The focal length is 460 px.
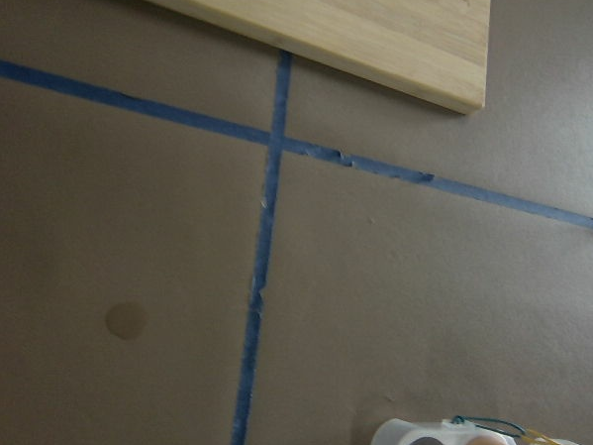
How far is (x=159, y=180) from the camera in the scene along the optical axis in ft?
0.967

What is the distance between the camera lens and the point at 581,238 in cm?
42.1

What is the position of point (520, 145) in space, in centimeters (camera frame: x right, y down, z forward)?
(19.9, -6.9, 40.8)

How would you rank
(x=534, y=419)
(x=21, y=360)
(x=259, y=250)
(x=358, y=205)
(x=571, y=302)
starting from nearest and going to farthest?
1. (x=21, y=360)
2. (x=259, y=250)
3. (x=358, y=205)
4. (x=534, y=419)
5. (x=571, y=302)

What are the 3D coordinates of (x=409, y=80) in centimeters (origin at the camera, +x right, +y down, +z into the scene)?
(8.7, -10.9, 35.4)

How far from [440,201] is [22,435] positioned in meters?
0.321

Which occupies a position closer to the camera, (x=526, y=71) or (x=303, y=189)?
(x=303, y=189)

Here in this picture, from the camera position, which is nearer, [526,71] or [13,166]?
[13,166]

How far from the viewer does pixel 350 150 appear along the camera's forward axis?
34.7 centimetres

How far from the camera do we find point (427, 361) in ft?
1.138

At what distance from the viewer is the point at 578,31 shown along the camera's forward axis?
0.456m

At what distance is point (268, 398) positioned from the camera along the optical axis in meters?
0.302

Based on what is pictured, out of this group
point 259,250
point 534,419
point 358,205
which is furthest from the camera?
point 534,419

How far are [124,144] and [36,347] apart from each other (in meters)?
0.129

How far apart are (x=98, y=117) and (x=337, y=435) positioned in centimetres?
26.1

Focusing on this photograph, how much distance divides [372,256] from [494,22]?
25.1 centimetres

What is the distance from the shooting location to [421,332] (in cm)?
34.9

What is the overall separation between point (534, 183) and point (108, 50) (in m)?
0.357

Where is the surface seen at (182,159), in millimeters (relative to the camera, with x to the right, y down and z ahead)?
(-74, -41, 302)

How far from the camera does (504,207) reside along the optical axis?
15.46 inches

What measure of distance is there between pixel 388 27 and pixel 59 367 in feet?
1.058

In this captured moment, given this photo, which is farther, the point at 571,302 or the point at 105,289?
the point at 571,302

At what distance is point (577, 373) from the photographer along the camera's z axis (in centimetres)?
39.8
